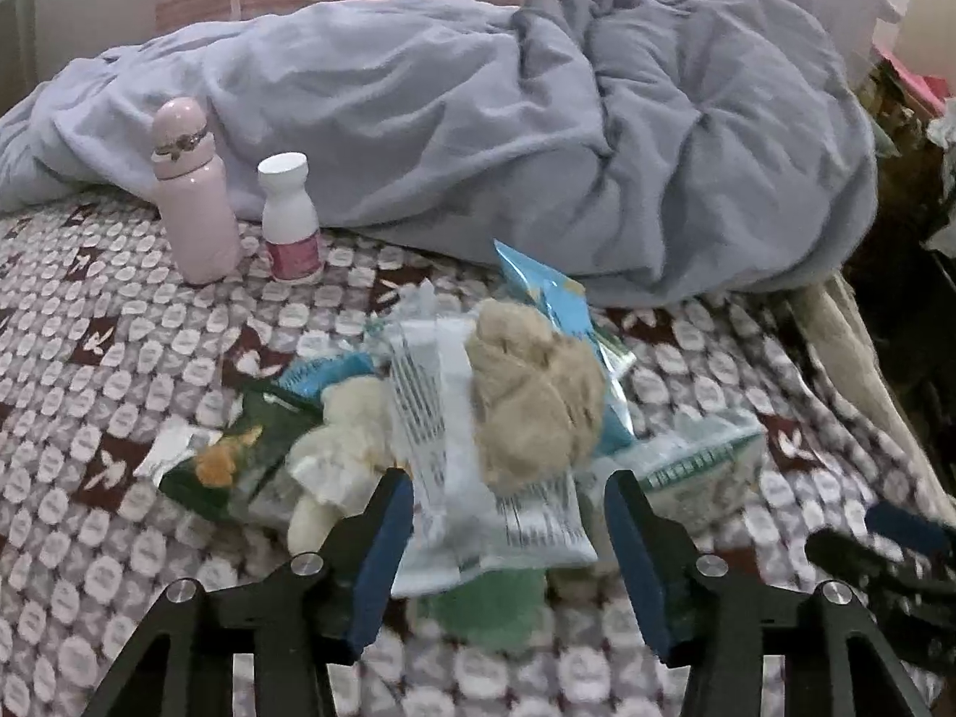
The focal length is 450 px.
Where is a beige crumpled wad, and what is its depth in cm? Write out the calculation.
Position in the image: (535, 394)
Opposite edges: (529, 306), (549, 479)
Size in pixels = sqrt((549 - 529)^2 + (479 - 306)^2) = 174 px
Actual size ≈ 6.2 cm
Distance from the camera = focal length * actual size / size in pixels = 450 * 6.2 / 174 = 16.0 cm
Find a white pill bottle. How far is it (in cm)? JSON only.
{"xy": [289, 221], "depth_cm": 30.2}
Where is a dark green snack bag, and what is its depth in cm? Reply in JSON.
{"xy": [224, 459], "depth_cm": 17.1}
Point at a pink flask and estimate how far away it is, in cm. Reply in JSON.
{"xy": [195, 192], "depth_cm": 26.6}
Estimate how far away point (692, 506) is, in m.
0.206
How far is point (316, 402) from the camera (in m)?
0.225
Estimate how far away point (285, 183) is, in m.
0.278
